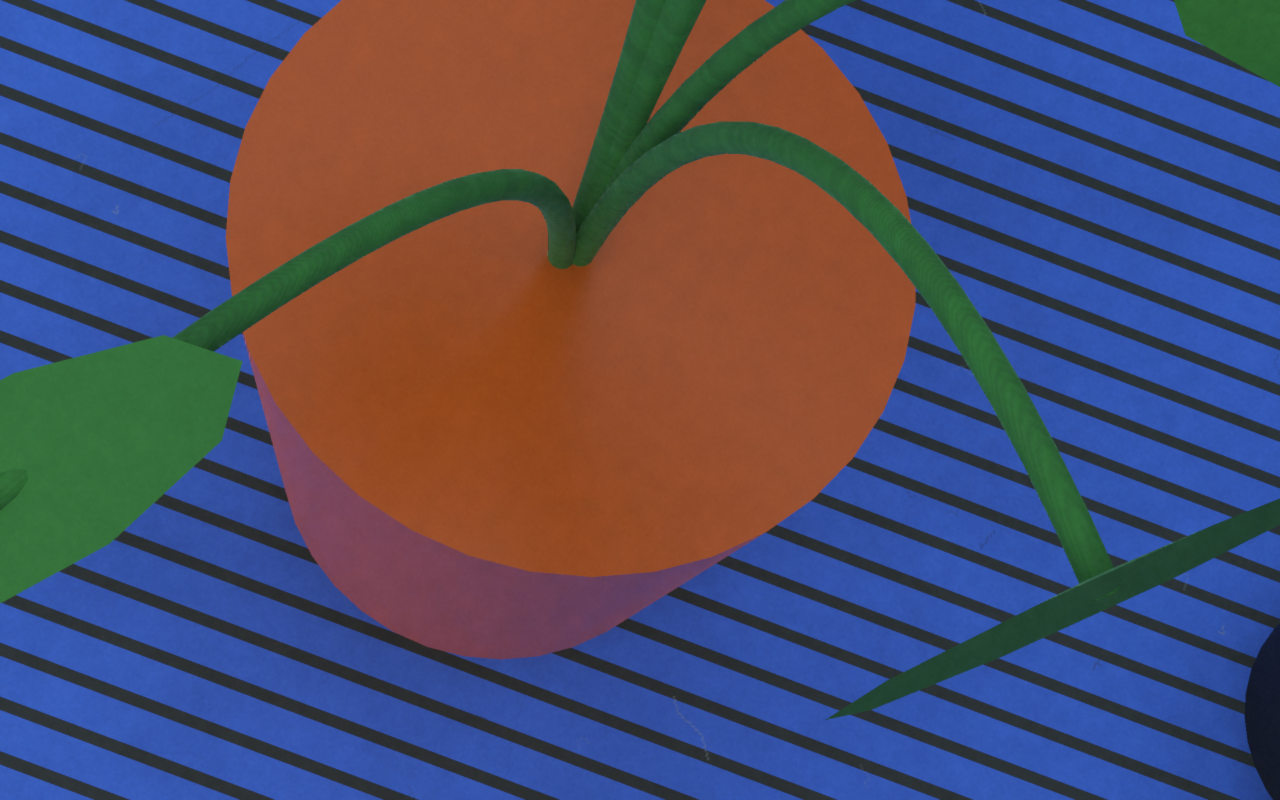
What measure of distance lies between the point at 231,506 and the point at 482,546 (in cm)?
10.0

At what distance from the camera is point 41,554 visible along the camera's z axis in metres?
0.411

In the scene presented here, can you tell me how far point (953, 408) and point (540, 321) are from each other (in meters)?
0.124

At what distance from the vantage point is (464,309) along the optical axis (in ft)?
1.729

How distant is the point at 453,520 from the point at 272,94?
2.66 inches

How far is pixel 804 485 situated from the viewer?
0.526m

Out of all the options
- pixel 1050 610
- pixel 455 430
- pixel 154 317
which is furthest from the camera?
pixel 154 317

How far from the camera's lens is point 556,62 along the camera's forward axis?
0.543 m

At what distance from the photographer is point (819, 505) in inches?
24.49

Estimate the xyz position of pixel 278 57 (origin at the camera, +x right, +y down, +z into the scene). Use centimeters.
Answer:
(-6.1, -5.8, 63.4)

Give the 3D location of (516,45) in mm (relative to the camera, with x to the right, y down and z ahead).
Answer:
(-18, -51, 543)

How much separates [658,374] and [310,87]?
64mm

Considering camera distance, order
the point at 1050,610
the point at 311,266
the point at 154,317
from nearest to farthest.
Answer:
the point at 1050,610, the point at 311,266, the point at 154,317

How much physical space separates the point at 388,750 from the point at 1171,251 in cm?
16.3

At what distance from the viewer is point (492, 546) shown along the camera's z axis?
0.516 metres

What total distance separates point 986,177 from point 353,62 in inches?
5.90

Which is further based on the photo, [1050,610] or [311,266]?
[311,266]

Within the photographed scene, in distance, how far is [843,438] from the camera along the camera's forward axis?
1.739 feet

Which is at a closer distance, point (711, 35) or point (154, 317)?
point (711, 35)

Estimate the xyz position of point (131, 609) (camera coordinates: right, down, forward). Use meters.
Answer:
(-0.080, 0.033, 0.596)

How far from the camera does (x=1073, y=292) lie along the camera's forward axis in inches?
25.34

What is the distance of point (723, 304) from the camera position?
0.534m

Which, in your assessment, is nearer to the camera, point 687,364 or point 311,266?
point 311,266
